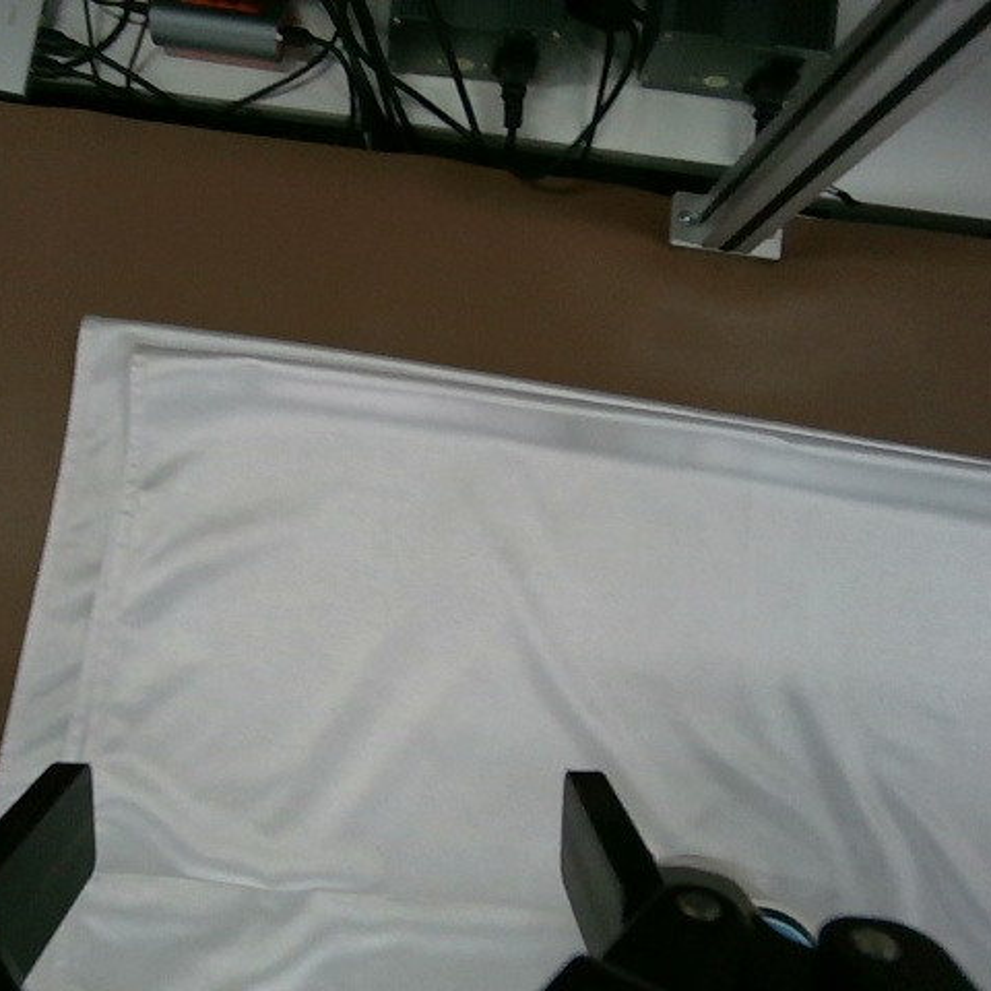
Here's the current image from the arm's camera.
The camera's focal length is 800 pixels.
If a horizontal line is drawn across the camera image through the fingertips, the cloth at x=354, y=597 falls above it.
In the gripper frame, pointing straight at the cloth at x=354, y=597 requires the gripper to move down.
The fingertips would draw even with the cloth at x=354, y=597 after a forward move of 15.0 inches.
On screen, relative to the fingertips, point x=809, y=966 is lower.
